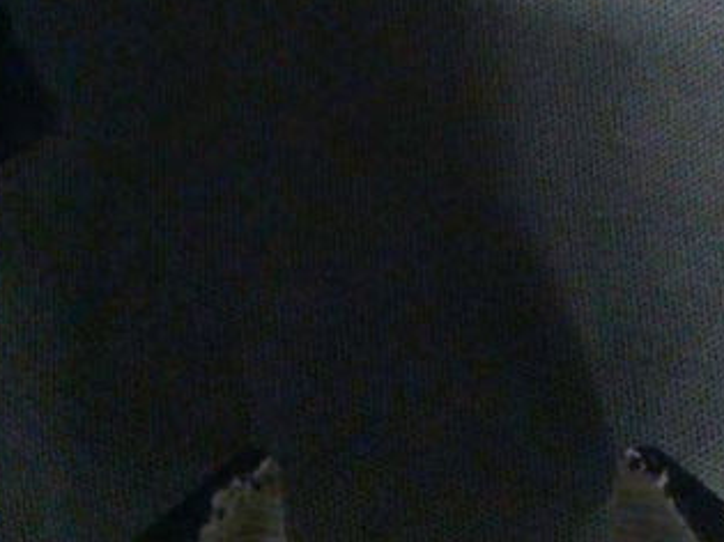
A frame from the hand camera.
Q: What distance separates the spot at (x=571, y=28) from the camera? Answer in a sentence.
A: By my estimate, the spot at (x=571, y=28) is 104 mm from the camera.
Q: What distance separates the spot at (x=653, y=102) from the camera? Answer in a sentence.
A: By my estimate, the spot at (x=653, y=102) is 104 mm from the camera.
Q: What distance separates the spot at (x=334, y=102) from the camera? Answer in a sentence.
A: By my estimate, the spot at (x=334, y=102) is 105 mm from the camera.
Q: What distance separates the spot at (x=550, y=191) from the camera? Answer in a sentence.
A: By my estimate, the spot at (x=550, y=191) is 105 mm from the camera.
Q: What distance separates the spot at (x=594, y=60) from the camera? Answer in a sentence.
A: By my estimate, the spot at (x=594, y=60) is 104 mm from the camera.
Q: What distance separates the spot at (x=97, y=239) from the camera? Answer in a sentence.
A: By my estimate, the spot at (x=97, y=239) is 109 mm from the camera.
